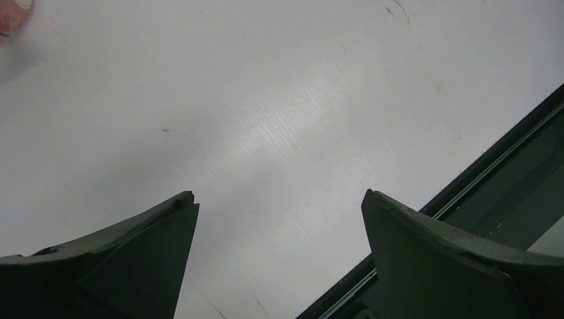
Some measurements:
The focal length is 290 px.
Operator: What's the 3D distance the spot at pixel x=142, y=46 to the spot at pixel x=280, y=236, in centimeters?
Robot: Approximately 25.9cm.
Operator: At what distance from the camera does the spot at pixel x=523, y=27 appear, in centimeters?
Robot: Approximately 39.6cm.
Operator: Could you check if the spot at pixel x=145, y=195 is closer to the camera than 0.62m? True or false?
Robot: true
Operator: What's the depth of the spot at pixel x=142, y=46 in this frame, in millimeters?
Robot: Close to 302mm.
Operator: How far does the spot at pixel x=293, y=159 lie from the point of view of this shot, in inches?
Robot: I'd estimate 13.4in.
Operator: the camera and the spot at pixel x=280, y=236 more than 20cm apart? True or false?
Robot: true
